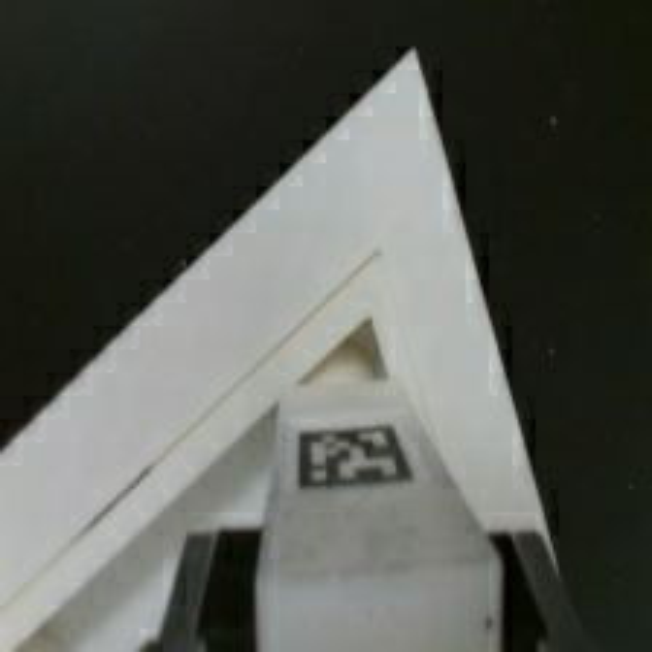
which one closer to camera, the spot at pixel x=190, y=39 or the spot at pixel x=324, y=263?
The spot at pixel x=324, y=263.
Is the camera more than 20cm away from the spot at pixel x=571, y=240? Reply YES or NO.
NO.
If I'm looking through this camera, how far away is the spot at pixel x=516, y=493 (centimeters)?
Roughly 12.4cm.
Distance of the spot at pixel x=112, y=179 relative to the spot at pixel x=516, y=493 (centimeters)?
Roughly 13.0cm.
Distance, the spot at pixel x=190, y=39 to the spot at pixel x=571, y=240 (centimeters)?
Roughly 12.5cm.
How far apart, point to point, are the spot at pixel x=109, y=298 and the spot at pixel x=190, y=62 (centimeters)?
Roughly 4.9cm.
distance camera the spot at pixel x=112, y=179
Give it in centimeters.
Roughly 14.3cm.
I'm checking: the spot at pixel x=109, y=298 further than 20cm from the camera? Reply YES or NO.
NO.
